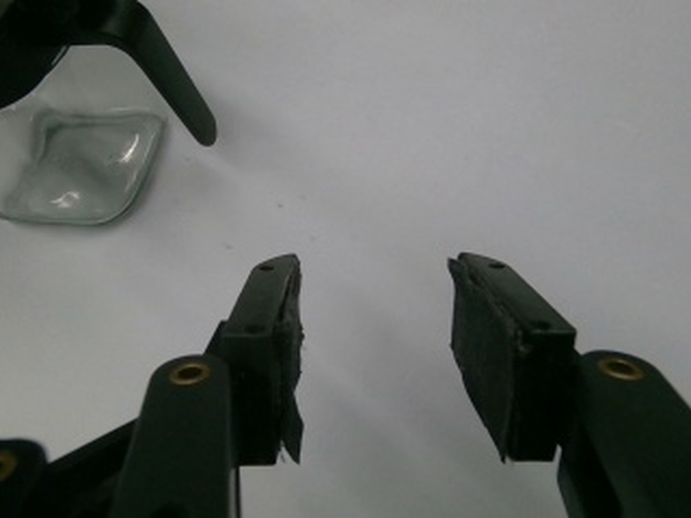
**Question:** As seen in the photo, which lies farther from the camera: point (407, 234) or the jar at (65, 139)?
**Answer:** jar at (65, 139)

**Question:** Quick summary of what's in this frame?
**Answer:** Two black gripper fingers are open over a plain pale surface, with a clear glass or plastic item and a black handle-like part at the top left.

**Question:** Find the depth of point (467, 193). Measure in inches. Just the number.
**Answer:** 7.6

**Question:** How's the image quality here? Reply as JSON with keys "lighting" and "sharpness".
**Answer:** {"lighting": "dim and fairly even", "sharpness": "slightly soft"}

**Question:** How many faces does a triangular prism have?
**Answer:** Five faces

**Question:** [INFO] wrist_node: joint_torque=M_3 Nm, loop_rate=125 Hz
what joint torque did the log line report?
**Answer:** M_3 Nm

